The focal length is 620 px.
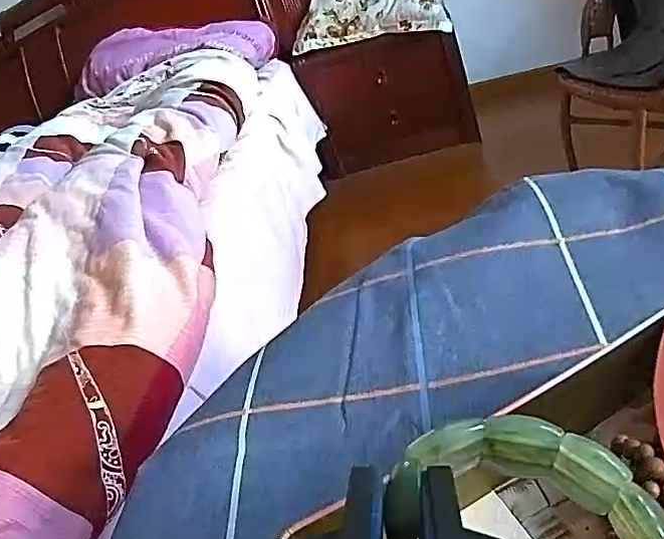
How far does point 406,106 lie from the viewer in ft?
6.510

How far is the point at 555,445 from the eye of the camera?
111 mm

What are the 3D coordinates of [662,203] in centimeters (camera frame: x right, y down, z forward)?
(20.2, -4.5, 34.2)

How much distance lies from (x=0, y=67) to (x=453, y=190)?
1.810 meters

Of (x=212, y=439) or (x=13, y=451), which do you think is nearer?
(x=212, y=439)

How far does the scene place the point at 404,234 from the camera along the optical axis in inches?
66.10

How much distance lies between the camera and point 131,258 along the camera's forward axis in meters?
0.686

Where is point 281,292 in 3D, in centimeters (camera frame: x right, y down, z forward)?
(-9.1, 4.1, 111.7)

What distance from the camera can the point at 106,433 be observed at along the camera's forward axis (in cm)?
49.3

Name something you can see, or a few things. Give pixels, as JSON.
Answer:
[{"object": "green jade bangle", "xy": [599, 469]}]

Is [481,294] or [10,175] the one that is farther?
[10,175]

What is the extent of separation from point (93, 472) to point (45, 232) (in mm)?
407

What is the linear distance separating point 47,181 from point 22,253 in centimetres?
61.3

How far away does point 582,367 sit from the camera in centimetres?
21.3

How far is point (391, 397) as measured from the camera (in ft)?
0.949

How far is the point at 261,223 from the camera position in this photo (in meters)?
1.165

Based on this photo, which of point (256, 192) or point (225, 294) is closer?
point (225, 294)

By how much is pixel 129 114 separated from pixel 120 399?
1.106 m
